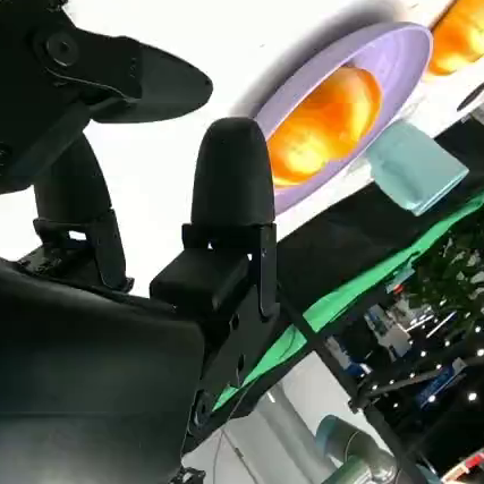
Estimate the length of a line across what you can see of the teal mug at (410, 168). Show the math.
Physical size ≈ 8.4 cm
Opposite edges: (388, 195), (435, 141)
Size in pixels = √((435 − 388)² + (195 − 141)²) = 72 px
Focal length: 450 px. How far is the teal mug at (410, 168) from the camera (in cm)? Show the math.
Depth = focal length × physical size / size in pixels = 450 × 8.4 / 72 = 52.5 cm
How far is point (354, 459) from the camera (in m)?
1.216
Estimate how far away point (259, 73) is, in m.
0.256
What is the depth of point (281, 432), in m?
1.481
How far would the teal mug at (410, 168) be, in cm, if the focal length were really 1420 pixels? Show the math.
Depth = focal length × physical size / size in pixels = 1420 × 8.4 / 72 = 165.7 cm
